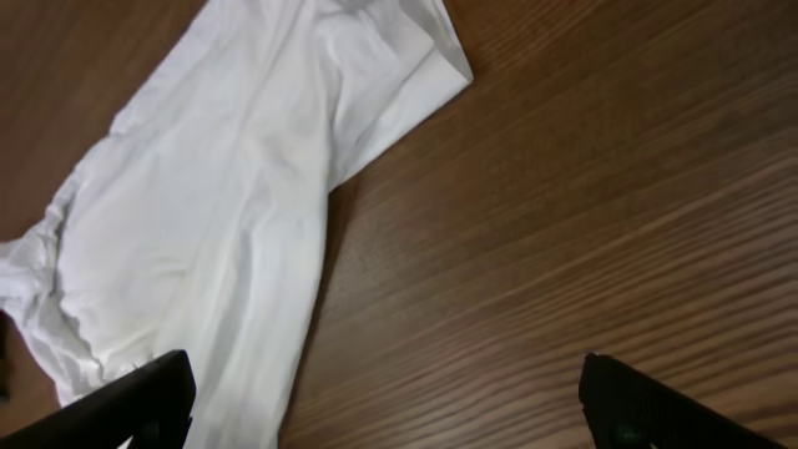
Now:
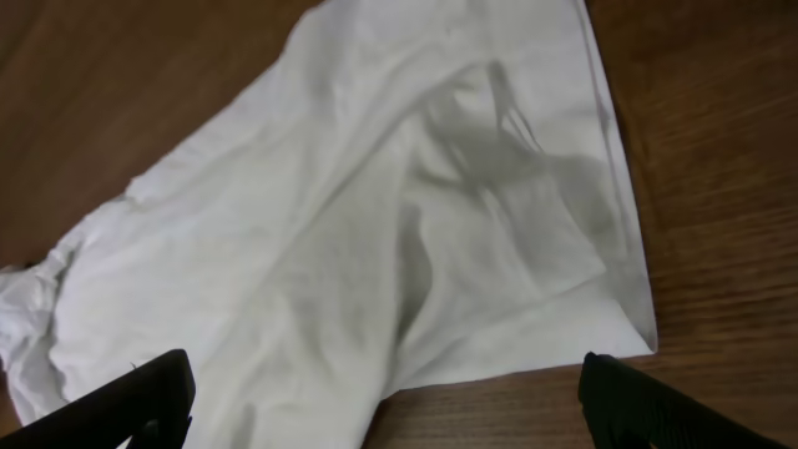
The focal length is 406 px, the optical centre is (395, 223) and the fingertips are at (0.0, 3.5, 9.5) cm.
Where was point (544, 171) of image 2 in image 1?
out of view
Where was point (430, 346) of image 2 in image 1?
[354, 124]
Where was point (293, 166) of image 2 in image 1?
[241, 58]
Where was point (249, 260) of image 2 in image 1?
[223, 139]
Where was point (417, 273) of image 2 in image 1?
[332, 76]
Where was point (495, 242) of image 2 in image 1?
[369, 37]
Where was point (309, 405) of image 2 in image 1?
[287, 205]
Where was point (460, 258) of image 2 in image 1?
[354, 54]
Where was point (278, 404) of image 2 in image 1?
[266, 222]
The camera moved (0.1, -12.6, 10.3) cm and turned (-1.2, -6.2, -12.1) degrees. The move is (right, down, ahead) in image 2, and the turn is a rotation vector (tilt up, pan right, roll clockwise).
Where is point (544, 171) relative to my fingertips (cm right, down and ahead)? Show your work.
Match in image 1: out of view, so can't triangulate
Estimated depth ~ 15.6 cm
Right of the camera = (x - centre x) * depth / focal length = (544 - 395) * 15.6 / 406 = 5.7 cm
Down from the camera = (y - centre y) * depth / focal length = (171 - 223) * 15.6 / 406 = -2.0 cm
From the fingertips = (right, down, depth) - fingertips = (5.7, -2.0, 15.6) - (0.0, 3.5, 9.5) = (5.7, -5.5, 6.1) cm
Would closing now pinch that exact spot? no
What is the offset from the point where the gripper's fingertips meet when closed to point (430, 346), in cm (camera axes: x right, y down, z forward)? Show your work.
Match in image 1: (354, 124)
Lens distortion: small
Without the rotation = (354, 124) rotated by (1.2, 6.2, 12.1) degrees = (420, 113)
Parallax in y = 113 - 346 = -233 px
Pixels from centre = 113 - 223 = -110 px
Depth = (focal length * move down - pixels from centre * move ahead) / parallax = (406 * (-12.6) - (-110) * 10.3) / (-233) = (-5115.6 - (-1133)) / (-233) = -3982.6 / (-233) = 17.1 cm
Right of the camera = (x - centre x) * depth / focal length = (430 - 395) * 17.1 / 406 = 1.5 cm
Down from the camera = (y - centre y) * depth / focal length = (346 - 223) * 17.1 / 406 = 5.2 cm
From the fingertips = (right, down, depth) - fingertips = (1.5, 5.2, 17.1) - (0.0, 3.5, 9.5) = (1.5, 1.7, 7.6) cm
Would closing now pinch that exact spot? no
